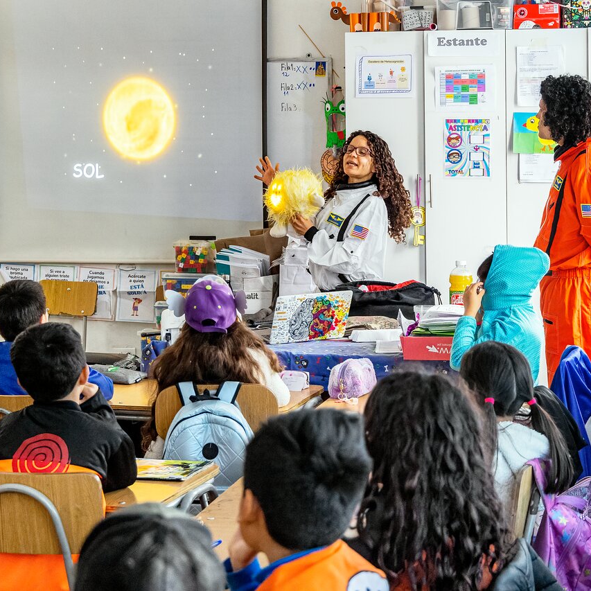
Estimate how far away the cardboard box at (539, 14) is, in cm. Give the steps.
Opposite edges: (513, 16), (561, 15)
True size ≈ 24.9 cm
Size in pixels = √((561 − 513)² + (16 − 15)²) = 48 px
Focal length ≈ 870 px
Distance from the camera = focal length × true size / size in pixels = 870 × 24.9 / 48 = 451.3 cm
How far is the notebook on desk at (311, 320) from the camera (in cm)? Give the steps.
Opposite edges: (272, 320), (348, 314)
True size ≈ 30.7 cm
Size in pixels = √((348 − 272)² + (320 − 314)²) = 76 px
Distance from the camera = focal length × true size / size in pixels = 870 × 30.7 / 76 = 351.4 cm
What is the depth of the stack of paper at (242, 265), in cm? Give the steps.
Opposite edges: (215, 267), (270, 267)
True size ≈ 26.6 cm
Size in pixels = 270 − 215 = 55 px
Distance from the camera = focal length × true size / size in pixels = 870 × 26.6 / 55 = 420.8 cm
